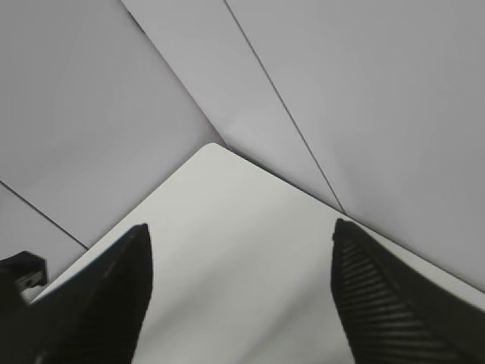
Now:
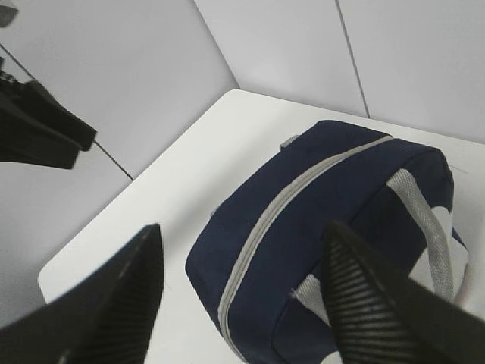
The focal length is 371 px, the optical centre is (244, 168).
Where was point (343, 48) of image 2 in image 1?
[292, 122]
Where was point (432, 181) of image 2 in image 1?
out of view
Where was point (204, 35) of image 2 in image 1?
[175, 81]
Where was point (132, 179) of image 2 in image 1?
[86, 248]
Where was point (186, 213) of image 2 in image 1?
hidden
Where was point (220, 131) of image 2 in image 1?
[185, 195]
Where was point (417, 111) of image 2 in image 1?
[393, 218]
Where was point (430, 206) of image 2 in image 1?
out of view
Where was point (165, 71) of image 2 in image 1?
[125, 125]
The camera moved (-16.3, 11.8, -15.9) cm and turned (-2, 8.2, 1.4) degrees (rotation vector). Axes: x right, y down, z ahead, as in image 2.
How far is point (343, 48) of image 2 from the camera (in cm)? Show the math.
Match in image 1: (292, 122)
Lens distortion: small
With the camera's turn undone = (292, 122) rotated by (2, -8.2, -1.4) degrees = (237, 109)
Disparity in x = 237 - 343 = -106 px
Pixels from centre = 237 - 244 = -7 px
Depth = (focal length × move right - pixels from centre × move ahead) / disparity = (371 × (-16.3) - (-7) × (-15.9)) / (-106) = (-6047.3 - 111.3) / (-106) = -6158.6 / (-106) = 58.1 cm
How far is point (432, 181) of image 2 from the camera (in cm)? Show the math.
Match in image 1: out of view, so can't triangulate
Depth ≈ 30.6 cm
